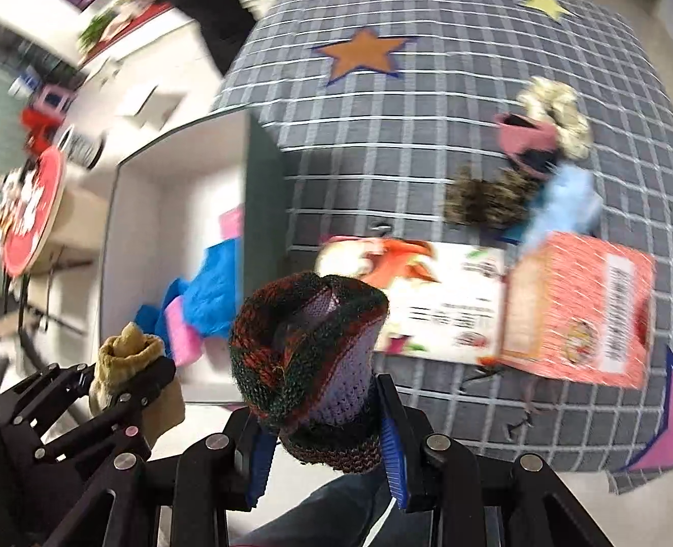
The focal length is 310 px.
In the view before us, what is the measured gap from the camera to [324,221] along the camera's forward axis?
334 mm

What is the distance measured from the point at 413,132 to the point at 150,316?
15.12 inches

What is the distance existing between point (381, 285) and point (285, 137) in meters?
0.248

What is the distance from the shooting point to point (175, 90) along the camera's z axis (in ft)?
4.411

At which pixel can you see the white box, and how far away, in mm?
(153, 240), 379 mm

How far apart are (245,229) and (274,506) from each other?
3.351 feet

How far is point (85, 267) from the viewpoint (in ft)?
4.252

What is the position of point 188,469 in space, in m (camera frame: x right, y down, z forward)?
(-0.035, 0.046, 0.058)

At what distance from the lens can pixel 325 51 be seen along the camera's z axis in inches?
15.15

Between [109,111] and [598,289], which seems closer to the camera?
[598,289]

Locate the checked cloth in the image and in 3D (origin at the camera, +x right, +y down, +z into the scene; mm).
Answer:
[427,108], at (107, -197, 325)

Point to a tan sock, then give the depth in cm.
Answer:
(130, 349), 15.2 cm

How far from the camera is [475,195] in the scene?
0.792 feet

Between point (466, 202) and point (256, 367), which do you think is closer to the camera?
point (256, 367)

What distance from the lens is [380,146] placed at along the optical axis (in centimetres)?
33.2

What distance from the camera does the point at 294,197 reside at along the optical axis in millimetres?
351

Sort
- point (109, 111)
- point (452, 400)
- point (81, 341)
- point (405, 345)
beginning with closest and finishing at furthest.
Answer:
point (405, 345)
point (452, 400)
point (81, 341)
point (109, 111)

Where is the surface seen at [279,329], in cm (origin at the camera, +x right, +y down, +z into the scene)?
(-1.8, 1.7, 9.5)

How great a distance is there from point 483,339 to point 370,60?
1.246 feet

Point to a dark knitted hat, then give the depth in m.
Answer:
(307,352), 0.078 m

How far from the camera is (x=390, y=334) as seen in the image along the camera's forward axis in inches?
9.00
